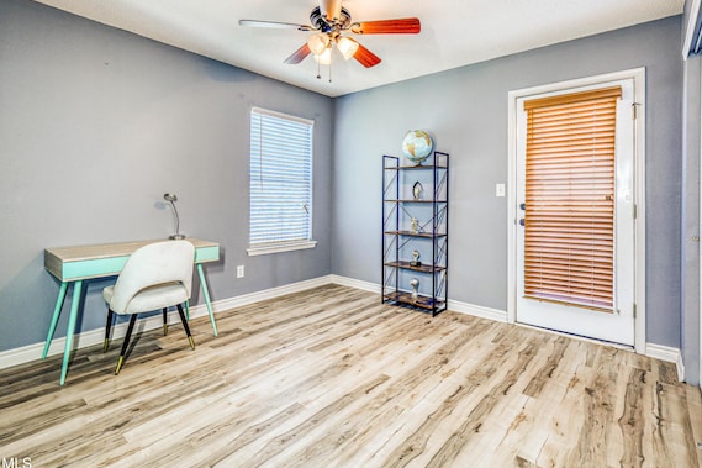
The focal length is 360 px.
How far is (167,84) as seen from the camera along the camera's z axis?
10.1ft

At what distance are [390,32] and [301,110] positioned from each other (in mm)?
2266

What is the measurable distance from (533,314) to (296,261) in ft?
8.35

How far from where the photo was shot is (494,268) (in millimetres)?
3440

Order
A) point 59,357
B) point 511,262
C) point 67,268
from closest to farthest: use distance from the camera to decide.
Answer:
point 67,268, point 59,357, point 511,262

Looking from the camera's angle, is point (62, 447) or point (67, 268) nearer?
point (62, 447)

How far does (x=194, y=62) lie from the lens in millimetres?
3249

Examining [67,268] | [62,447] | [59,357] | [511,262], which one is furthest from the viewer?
[511,262]

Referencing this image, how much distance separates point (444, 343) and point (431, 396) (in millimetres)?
812

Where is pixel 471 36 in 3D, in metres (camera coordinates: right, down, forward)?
(0.97, -1.60, 2.89)

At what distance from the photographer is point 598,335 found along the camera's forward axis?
9.65 feet

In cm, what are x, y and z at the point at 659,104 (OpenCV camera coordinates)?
(221, -93, 263)

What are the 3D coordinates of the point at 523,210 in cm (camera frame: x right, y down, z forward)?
(152, -21, 323)

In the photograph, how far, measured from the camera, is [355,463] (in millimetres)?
1582

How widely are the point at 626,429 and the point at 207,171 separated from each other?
3525 mm

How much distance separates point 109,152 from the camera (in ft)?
9.09

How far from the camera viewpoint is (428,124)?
3.80 metres

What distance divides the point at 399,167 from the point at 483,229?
42.9 inches

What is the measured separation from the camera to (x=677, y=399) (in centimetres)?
212

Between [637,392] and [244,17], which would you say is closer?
[637,392]

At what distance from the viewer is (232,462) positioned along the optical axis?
61.7 inches

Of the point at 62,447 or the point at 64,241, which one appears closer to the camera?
the point at 62,447

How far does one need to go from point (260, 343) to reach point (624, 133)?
320cm
